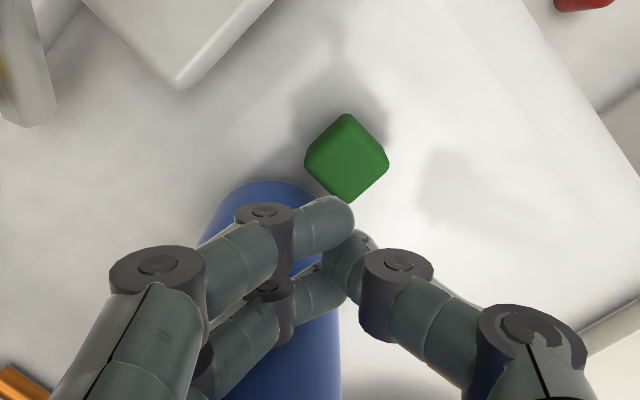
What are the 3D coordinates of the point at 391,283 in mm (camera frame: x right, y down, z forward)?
(17, 20, 95)

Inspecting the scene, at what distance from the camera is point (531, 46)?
20.7 centimetres

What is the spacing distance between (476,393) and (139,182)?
21.1cm

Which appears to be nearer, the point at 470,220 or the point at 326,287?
the point at 326,287

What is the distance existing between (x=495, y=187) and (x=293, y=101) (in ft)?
0.41

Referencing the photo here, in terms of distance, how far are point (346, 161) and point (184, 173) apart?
100mm

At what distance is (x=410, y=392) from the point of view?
0.28m

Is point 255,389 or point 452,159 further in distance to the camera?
point 452,159

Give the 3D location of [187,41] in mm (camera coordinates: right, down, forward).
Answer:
(-54, -64, 159)

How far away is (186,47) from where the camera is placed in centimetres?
16.0

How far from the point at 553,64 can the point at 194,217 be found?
0.22 meters

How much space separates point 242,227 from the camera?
9.4cm

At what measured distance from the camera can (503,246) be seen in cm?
23.7

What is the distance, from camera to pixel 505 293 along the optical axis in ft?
0.82

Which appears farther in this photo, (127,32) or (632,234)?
(632,234)

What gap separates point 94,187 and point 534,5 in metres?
0.94

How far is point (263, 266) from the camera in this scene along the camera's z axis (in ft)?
0.31

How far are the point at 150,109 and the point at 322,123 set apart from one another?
9.5 cm

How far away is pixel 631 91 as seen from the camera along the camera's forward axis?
0.89 m

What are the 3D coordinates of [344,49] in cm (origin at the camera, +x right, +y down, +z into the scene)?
(1.3, -7.7, 20.0)

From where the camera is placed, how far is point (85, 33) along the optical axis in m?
0.20

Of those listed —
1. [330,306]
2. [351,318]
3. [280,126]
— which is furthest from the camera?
[351,318]

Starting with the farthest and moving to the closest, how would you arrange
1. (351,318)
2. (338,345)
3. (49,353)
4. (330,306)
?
(49,353)
(351,318)
(338,345)
(330,306)
